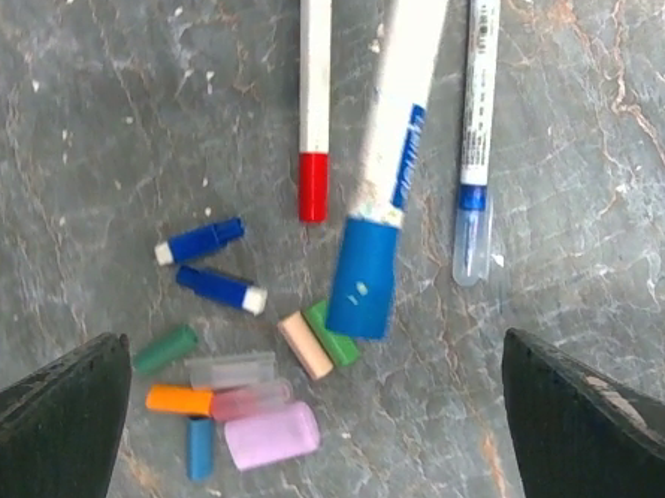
Is the gripper to the left of the loose caps seen at (239,376) in the image? True or false?
Answer:
false
Figure out the distance from the fingertips to the red pen seen at (316,71). Tell me briefly.
Answer:
Looks like 16.1 centimetres.
